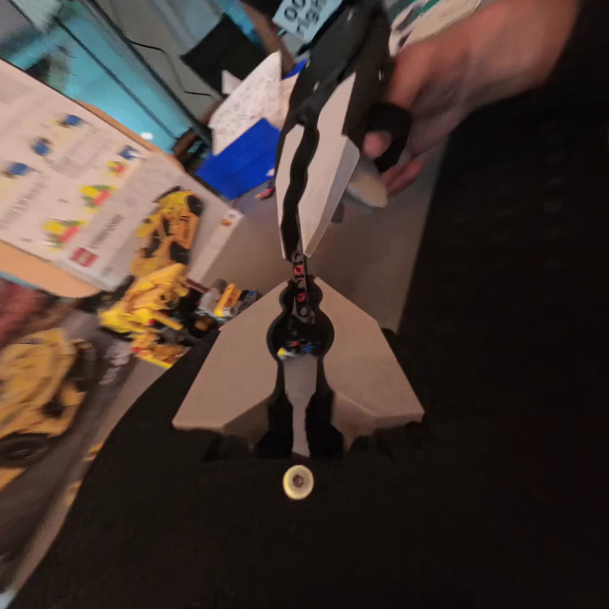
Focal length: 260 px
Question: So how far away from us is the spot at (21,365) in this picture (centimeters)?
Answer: It's about 38.9 cm away.

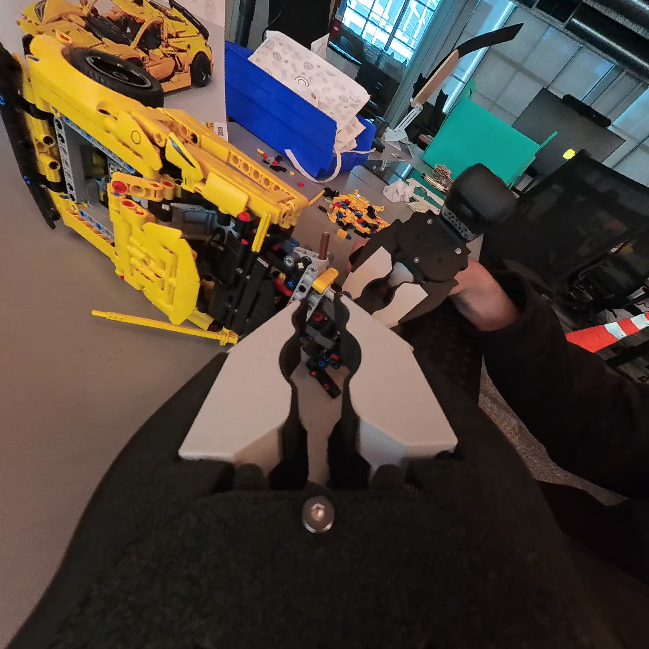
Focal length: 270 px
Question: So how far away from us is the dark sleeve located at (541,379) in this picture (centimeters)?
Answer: It's about 34.1 cm away.

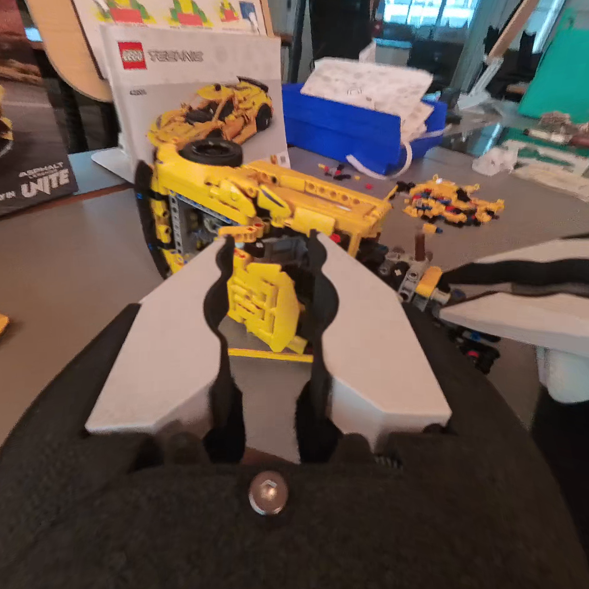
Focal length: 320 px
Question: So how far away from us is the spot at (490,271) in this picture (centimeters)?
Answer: It's about 18.5 cm away.

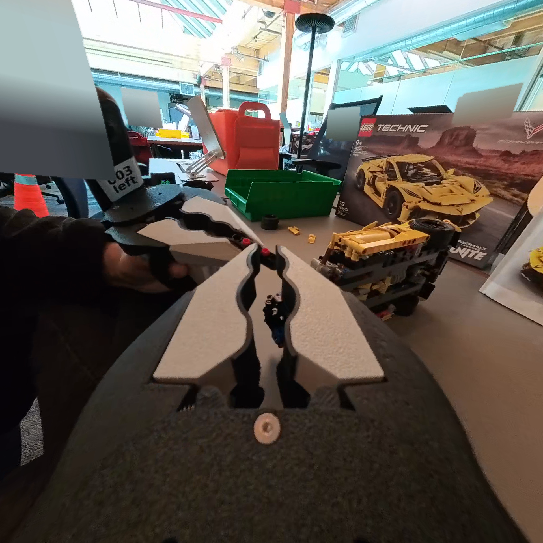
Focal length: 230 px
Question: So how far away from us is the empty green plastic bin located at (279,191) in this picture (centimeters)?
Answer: It's about 59.0 cm away.

